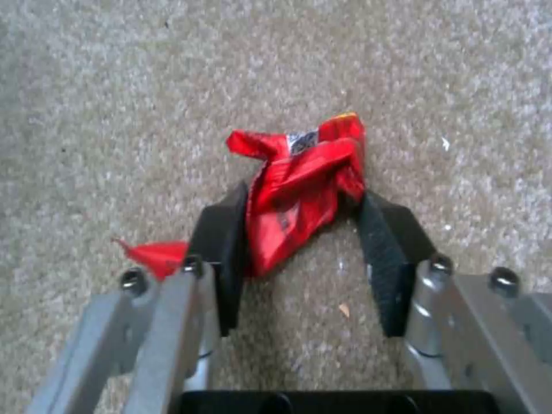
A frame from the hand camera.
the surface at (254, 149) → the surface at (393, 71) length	3.9 inches.
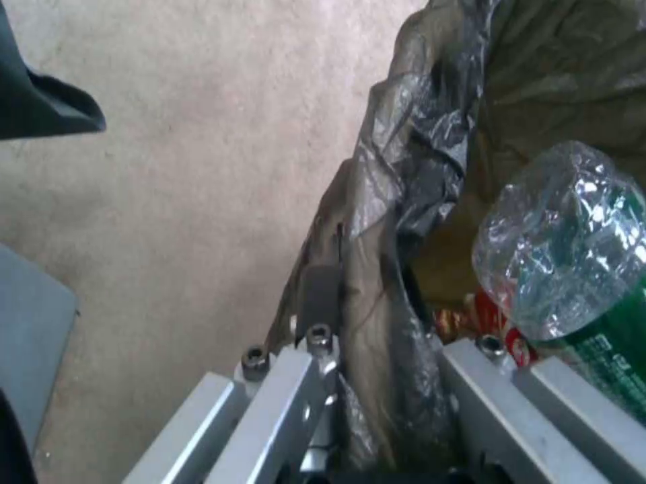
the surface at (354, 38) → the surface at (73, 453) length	21.2 inches.
